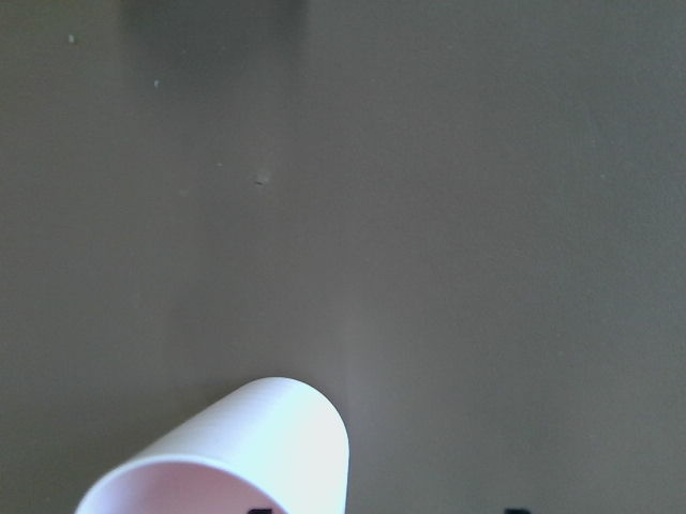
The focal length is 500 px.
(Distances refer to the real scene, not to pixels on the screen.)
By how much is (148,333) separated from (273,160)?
95mm

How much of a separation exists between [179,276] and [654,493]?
206 millimetres

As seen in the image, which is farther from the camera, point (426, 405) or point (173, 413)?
point (173, 413)

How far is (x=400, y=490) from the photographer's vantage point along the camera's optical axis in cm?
20.5

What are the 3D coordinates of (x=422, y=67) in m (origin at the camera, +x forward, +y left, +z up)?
(0.182, -0.029, 0.069)

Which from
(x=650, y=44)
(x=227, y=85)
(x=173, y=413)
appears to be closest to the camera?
(x=650, y=44)

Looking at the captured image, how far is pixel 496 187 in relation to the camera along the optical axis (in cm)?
18.3

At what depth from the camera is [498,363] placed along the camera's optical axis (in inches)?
7.53

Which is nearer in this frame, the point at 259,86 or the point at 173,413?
the point at 259,86

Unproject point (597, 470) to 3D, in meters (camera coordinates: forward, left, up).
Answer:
(0.190, -0.097, -0.083)

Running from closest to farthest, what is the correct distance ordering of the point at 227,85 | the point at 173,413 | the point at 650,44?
the point at 650,44 < the point at 227,85 < the point at 173,413

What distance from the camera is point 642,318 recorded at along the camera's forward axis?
180 millimetres

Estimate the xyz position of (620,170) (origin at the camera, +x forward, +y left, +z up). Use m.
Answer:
(0.175, -0.097, 0.030)

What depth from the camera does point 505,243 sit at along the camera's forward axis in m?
0.18

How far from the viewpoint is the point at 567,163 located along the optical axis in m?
0.18

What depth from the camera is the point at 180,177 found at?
0.20m

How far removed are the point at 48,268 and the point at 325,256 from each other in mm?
127

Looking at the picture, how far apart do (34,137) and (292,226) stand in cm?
12.1

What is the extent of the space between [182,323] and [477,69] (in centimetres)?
15.6

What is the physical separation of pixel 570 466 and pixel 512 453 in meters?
0.02

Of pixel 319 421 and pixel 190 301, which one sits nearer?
pixel 319 421

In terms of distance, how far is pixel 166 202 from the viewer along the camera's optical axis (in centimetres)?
20.8

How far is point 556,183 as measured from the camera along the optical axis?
179 mm
